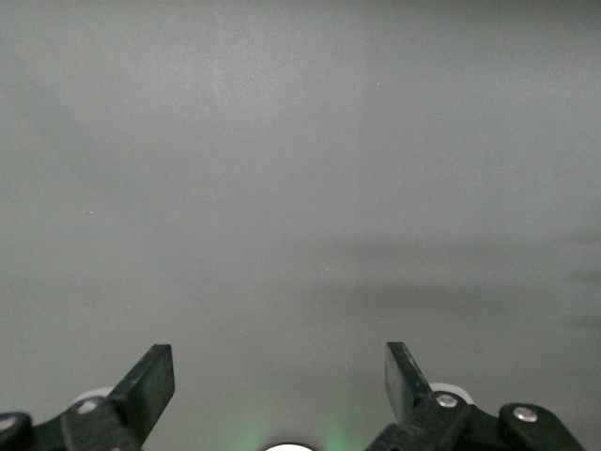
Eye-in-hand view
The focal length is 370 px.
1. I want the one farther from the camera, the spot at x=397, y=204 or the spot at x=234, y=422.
The spot at x=234, y=422.
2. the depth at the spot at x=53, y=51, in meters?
Approximately 0.528 meters.
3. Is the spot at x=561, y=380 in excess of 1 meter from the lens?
No.
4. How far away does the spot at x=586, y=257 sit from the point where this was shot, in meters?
Approximately 0.574 meters.
